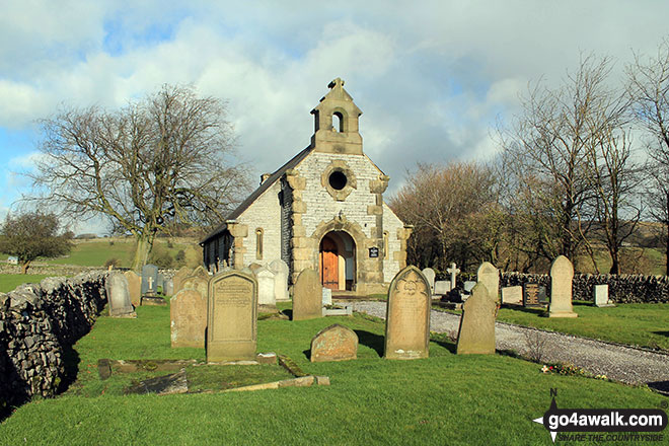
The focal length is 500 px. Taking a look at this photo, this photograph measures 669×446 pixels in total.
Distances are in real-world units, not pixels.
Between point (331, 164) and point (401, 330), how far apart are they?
50.2 ft

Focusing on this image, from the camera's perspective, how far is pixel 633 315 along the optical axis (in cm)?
1562

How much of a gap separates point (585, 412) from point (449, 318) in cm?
1008

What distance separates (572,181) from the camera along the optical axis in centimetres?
2436

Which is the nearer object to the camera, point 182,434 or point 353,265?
point 182,434

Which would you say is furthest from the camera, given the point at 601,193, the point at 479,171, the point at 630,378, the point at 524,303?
the point at 479,171

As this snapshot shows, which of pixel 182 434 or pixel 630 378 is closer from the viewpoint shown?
pixel 182 434

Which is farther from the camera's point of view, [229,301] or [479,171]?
[479,171]

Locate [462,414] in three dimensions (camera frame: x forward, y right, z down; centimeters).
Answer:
(548, 141, 210)

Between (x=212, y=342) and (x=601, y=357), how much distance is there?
732 cm

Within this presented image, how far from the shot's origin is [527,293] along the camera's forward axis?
60.7 ft

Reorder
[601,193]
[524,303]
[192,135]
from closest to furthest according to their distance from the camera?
[524,303] < [601,193] < [192,135]

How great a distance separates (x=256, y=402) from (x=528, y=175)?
24.2 meters

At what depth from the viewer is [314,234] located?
22.7 metres

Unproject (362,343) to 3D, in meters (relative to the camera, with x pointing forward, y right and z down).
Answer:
(10.45, 0.58, 2.52)

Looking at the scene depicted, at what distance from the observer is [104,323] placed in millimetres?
12930

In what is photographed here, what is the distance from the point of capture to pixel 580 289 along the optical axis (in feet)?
70.9

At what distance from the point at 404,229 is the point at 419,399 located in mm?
19710

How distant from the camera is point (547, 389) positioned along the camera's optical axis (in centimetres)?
649

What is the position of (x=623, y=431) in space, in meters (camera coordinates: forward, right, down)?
(5.07, 2.95, 2.12)

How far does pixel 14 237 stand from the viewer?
42.2 metres

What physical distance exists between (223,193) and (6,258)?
103ft

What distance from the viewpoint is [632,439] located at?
15.7ft
